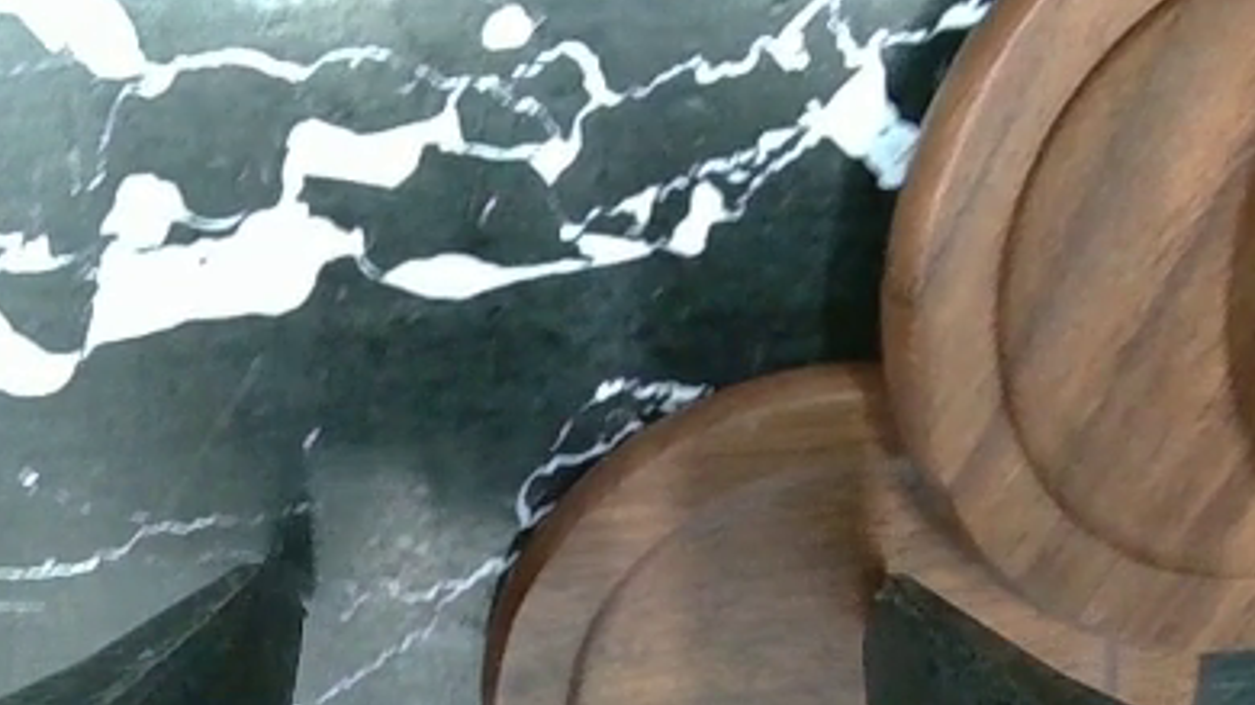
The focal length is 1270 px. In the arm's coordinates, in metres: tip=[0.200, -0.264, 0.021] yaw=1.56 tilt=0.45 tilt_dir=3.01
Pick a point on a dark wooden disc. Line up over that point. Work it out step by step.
Dark wooden disc: pixel (670, 677)
Spot straight below the gripper: (572, 603)
Error right in the picture ≈ 0.012 m
Error up in the picture ≈ -0.011 m
Picture right, in the arm's axes = (cos(yaw), sin(yaw)) = (cos(1.56), sin(1.56)) = (0.011, 1.000)
Picture up, in the arm's axes = (-sin(yaw), cos(yaw)) = (-1.000, 0.011)
Move = error right * picture right + error up * picture up = 0.012 * (0.011, 1.000) + (-0.011) * (-1.000, 0.011) = (0.011, 0.012) m
New position = tip + move = (0.200, -0.264) + (0.011, 0.012) = (0.211, -0.252) m
Distance to move = sqrt(0.011^2 + 0.012^2) = 0.016 m
Lined up already (within 0.02 m)? 0.016 < 0.02, so yes
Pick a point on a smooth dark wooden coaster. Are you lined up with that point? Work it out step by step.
Smooth dark wooden coaster: pixel (1137, 120)
Spot straight below the gripper: (572, 603)
Error right in the picture ≈ 0.055 m
Error up in the picture ≈ 0.057 m
Picture right, in the arm's axes = (cos(yaw), sin(yaw)) = (cos(1.56), sin(1.56)) = (0.011, 1.000)
Picture up, in the arm's axes = (-sin(yaw), cos(yaw)) = (-1.000, 0.011)
Move = error right * picture right + error up * picture up = 0.055 * (0.011, 1.000) + 0.057 * (-1.000, 0.011) = (-0.056, 0.056) m
New position = tip + move = (0.200, -0.264) + (-0.056, 0.056) = (0.144, -0.208) m
Distance to move = sqrt((-0.056)^2 + 0.056^2) = 0.079 m
Lined up (within 0.02 m)? 0.079 >= 0.02, so no
